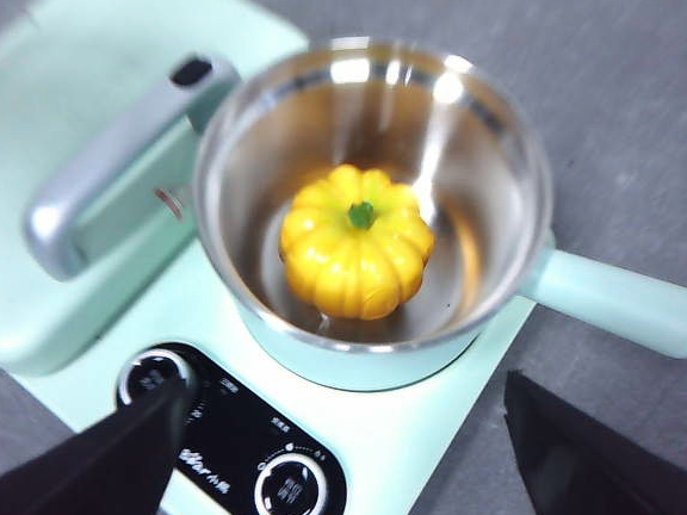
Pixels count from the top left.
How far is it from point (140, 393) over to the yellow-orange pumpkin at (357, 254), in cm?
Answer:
12.4 cm
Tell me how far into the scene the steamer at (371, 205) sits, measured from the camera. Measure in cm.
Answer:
26.1 cm
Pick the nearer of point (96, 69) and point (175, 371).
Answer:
point (175, 371)
